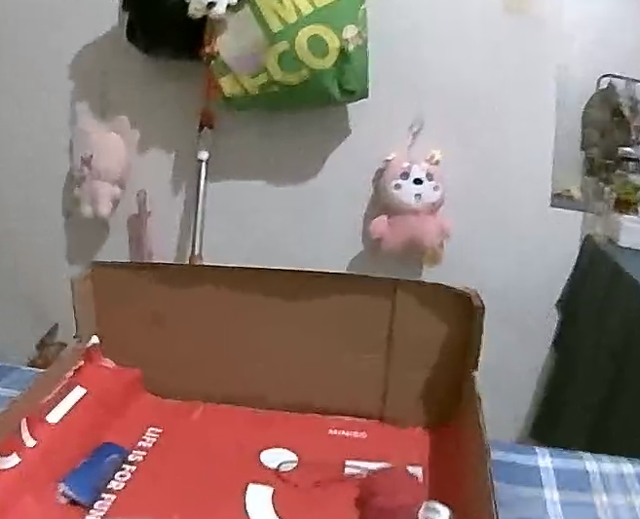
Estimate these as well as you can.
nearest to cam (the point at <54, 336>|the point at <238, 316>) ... The point at <238, 316>.
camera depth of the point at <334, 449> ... 49.8 cm.
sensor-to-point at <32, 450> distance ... 42.4 cm.
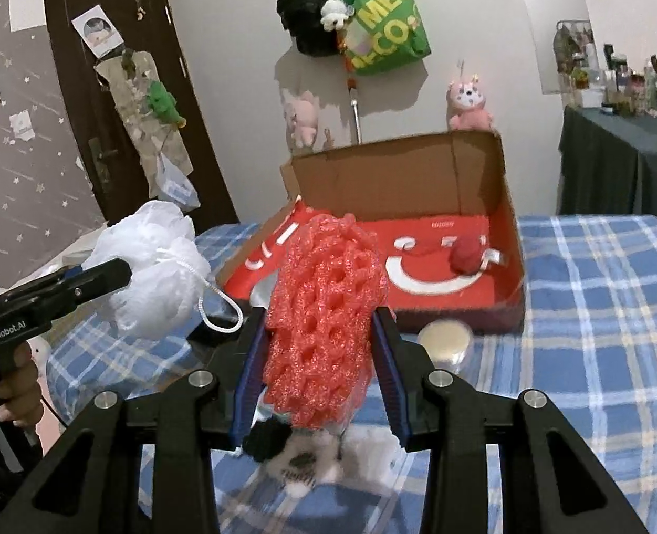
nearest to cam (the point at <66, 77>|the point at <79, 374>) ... The point at <79, 374>.
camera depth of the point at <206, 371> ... 8.0 cm.
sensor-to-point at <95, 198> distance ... 109.2 cm.
